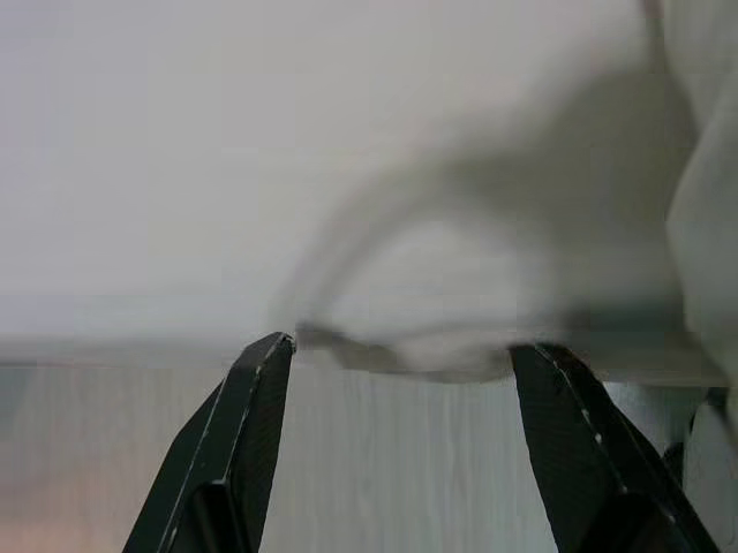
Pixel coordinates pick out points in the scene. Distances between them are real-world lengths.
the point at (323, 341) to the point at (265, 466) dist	31mm
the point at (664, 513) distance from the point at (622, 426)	13mm
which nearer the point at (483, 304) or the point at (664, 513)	the point at (664, 513)
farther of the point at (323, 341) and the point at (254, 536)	the point at (323, 341)
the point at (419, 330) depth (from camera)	105mm
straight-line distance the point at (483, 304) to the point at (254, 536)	66mm
